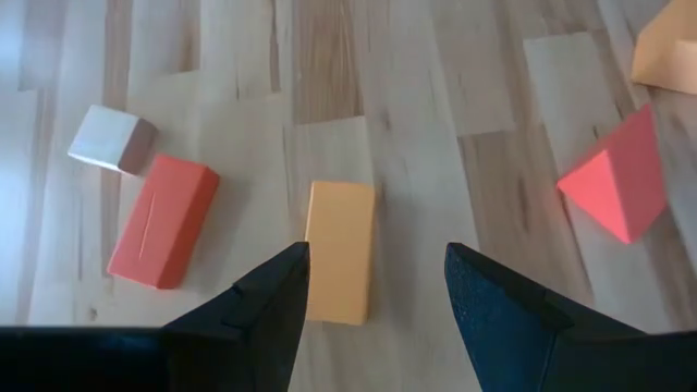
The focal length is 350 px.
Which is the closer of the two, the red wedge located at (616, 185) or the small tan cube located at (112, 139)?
the red wedge
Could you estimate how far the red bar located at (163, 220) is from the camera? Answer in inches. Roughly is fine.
about 7 in
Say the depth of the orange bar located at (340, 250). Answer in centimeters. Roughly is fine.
about 15 cm
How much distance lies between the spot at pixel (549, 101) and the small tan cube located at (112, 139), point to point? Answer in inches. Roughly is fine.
about 9 in
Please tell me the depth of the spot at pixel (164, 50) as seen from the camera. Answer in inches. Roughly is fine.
about 8 in
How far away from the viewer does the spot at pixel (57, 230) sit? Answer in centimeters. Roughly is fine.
about 19 cm
